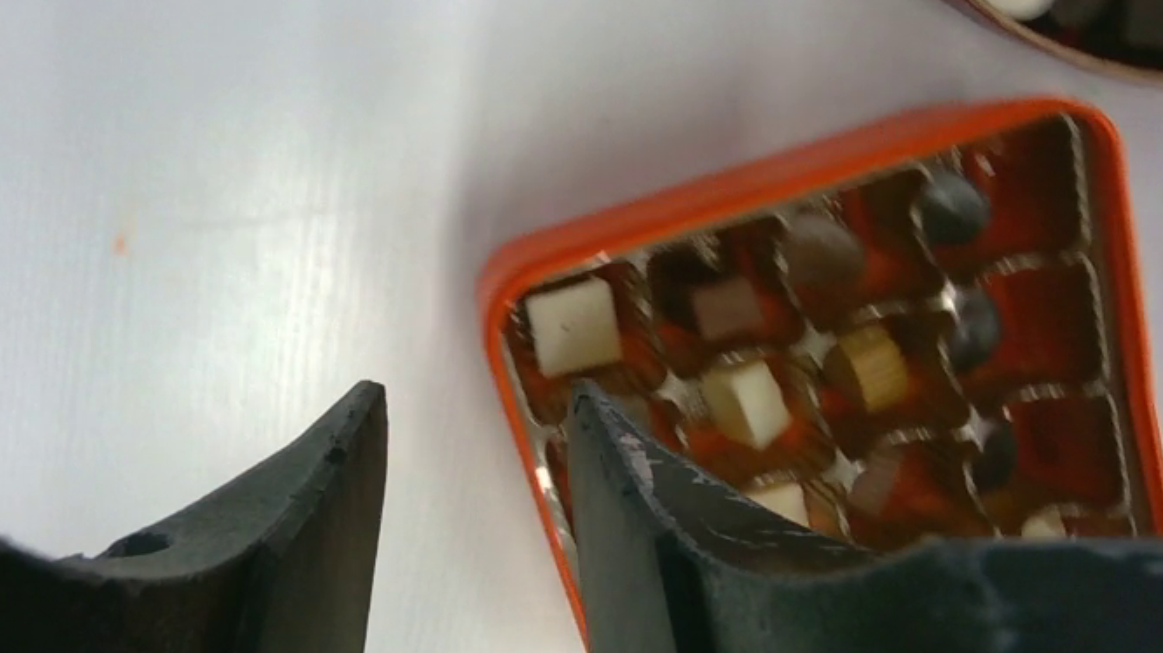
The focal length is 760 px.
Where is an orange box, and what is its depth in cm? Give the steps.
Pixel: (1036, 149)
Edges: (506, 413), (1140, 306)
Size in the image = √((1140 − 506)² + (413 − 306)²) = 643 px
Physical size ≈ 18.7 cm
Depth = focal length × physical size / size in the image = 760 × 18.7 / 643 = 22.1 cm
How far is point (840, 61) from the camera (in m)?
0.251
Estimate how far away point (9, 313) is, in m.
0.250
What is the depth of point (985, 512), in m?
0.253
